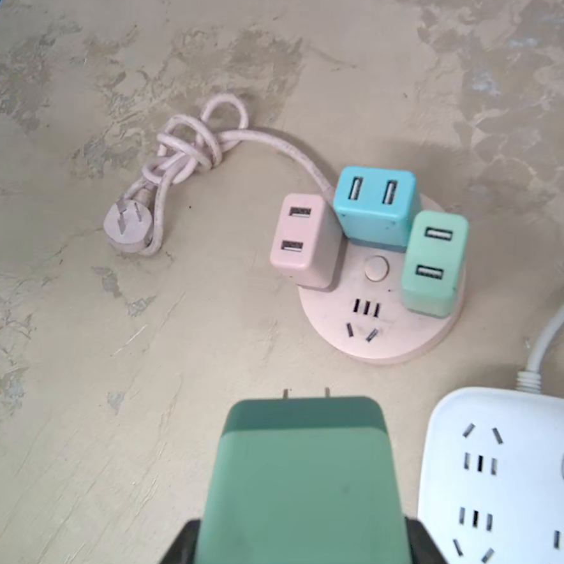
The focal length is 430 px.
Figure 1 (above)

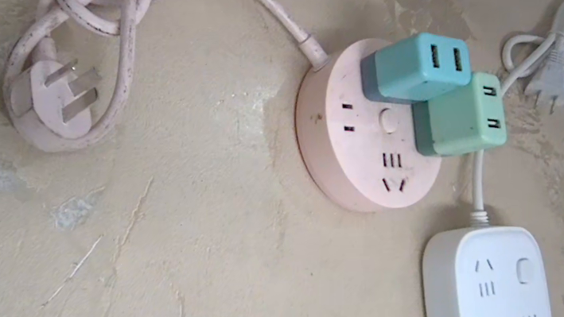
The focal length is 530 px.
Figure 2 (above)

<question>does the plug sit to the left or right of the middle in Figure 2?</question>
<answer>left</answer>
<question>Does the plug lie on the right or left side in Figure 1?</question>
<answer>right</answer>
